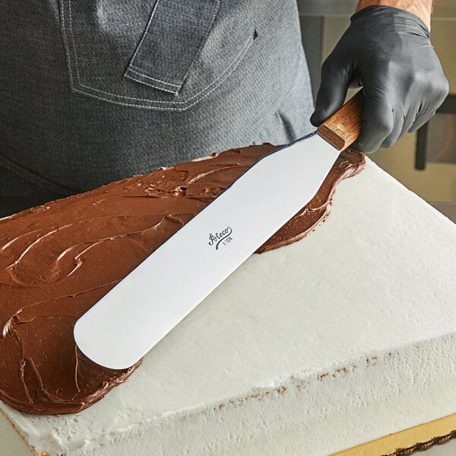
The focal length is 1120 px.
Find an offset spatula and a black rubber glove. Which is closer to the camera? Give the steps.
Offset spatula: pixel (213, 244), depth ≈ 71.9 cm
Black rubber glove: pixel (383, 74), depth ≈ 82.7 cm
Compare the depths: 71.9 < 82.7
Answer: offset spatula
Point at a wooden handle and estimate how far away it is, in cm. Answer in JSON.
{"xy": [344, 123], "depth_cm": 80.1}
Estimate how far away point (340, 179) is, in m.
0.818
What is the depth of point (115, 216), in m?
0.782
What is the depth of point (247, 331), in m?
0.705
